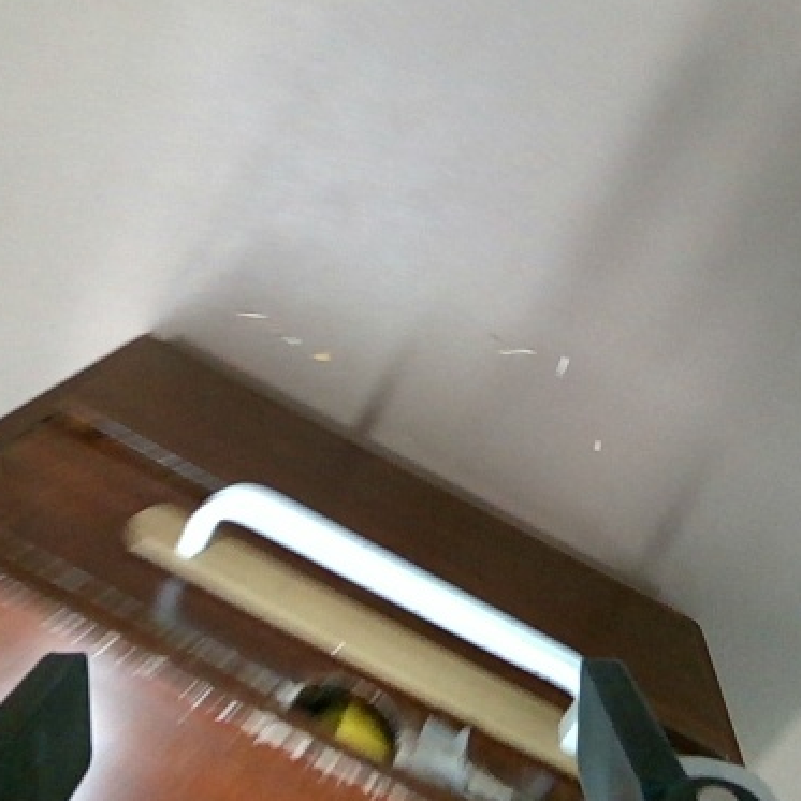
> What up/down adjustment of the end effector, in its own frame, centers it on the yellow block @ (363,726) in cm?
6.6 cm down
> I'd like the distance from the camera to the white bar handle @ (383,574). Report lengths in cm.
about 29.3 cm
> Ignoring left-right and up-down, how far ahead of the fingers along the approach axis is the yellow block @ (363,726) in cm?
about 10.3 cm
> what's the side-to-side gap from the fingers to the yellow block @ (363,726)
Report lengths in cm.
0.2 cm right
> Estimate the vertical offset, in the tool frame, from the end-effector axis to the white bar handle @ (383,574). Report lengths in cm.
2.3 cm down
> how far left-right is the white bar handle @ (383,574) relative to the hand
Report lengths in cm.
0.8 cm right
